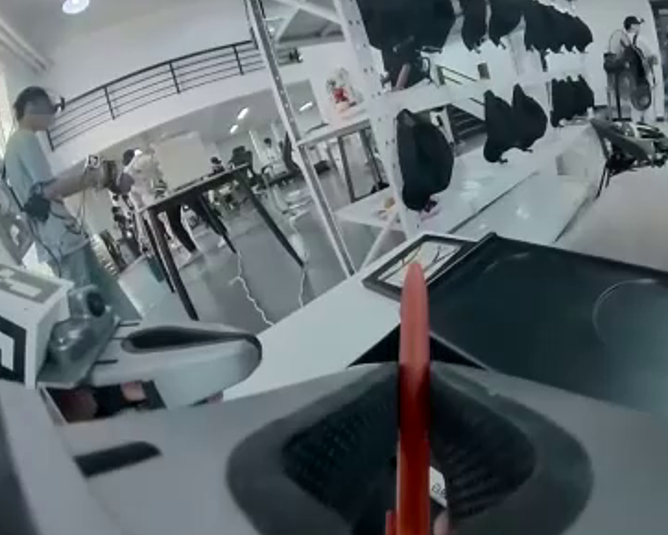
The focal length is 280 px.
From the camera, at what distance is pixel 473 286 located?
0.22 m

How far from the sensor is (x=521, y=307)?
0.18 meters

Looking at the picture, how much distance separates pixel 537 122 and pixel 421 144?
62.0 centimetres

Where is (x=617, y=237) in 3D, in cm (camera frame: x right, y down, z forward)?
(51.1, -4.1, 34.0)

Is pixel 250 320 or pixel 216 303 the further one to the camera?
pixel 216 303

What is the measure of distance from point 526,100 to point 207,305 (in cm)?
229.1

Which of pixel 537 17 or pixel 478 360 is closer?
pixel 478 360

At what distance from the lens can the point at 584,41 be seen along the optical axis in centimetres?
91.0

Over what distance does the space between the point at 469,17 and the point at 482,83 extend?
0.22 meters

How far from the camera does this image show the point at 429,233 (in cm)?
47.7

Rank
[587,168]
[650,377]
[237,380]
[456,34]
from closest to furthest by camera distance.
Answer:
[650,377] < [237,380] < [456,34] < [587,168]

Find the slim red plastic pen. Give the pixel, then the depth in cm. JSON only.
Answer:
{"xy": [408, 355], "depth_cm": 11.7}

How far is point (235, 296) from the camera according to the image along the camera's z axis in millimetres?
2039

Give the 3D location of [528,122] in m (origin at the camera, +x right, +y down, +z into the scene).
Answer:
(0.678, -0.521, 0.748)

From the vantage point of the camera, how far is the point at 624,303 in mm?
124

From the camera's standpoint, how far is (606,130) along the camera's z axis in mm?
1035

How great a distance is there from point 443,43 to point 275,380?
2.892 ft

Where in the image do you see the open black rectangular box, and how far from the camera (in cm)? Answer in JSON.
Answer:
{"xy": [617, 314], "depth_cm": 12.2}

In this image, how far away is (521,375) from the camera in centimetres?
13.7
